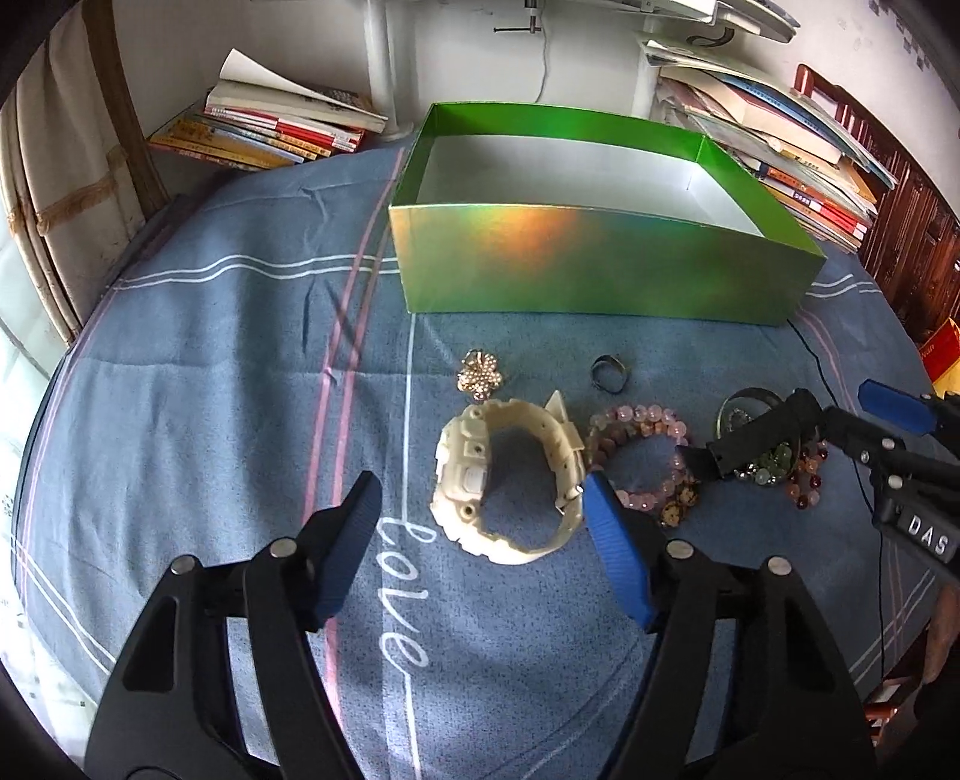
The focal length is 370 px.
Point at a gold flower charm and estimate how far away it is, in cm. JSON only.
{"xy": [478, 377], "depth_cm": 17.4}
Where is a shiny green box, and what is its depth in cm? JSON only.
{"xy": [521, 207], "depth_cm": 15.1}
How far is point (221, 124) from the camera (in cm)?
27.7
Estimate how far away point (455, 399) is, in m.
0.18
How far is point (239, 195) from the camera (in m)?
0.32
